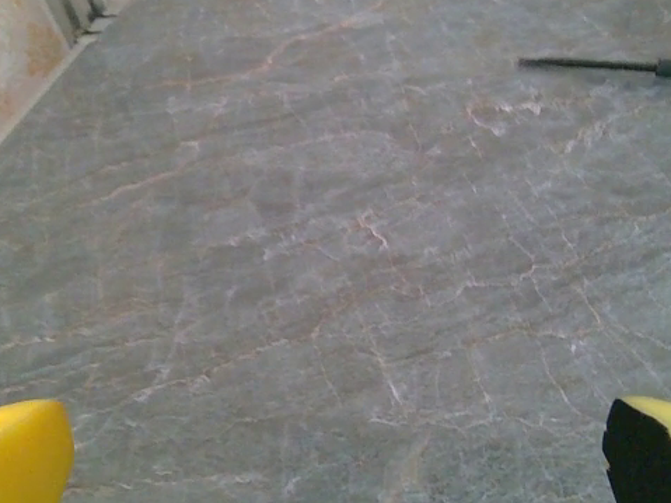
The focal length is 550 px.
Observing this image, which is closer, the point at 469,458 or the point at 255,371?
the point at 469,458

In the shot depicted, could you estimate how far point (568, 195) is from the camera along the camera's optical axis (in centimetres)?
22.7

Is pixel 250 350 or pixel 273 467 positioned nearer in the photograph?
pixel 273 467

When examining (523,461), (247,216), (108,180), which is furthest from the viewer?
(108,180)

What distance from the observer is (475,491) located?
0.518 feet

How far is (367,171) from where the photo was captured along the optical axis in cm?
25.4

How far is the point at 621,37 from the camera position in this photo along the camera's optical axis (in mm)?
300

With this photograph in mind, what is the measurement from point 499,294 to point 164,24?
12.88 inches

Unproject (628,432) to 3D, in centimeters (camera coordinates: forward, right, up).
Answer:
(8.8, 4.6, -2.8)

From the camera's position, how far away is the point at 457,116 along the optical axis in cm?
27.2

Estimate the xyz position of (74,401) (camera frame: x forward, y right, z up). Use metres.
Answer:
(0.195, -0.092, -0.053)

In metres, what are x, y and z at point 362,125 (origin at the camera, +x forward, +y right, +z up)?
(0.279, 0.014, 0.064)

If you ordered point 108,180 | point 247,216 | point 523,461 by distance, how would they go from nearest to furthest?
point 523,461 → point 247,216 → point 108,180

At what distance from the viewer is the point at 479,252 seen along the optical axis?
213 mm

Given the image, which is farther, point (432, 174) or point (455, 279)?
point (432, 174)

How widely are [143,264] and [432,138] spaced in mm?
145

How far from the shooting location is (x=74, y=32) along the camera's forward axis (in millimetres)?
479

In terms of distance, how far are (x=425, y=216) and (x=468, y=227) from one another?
1.9 centimetres

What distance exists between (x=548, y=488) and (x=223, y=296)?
0.129 metres

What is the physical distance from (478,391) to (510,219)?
0.077 m

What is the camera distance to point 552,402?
17.1 cm

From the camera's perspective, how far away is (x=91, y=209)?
264mm

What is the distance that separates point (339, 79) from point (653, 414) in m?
0.263
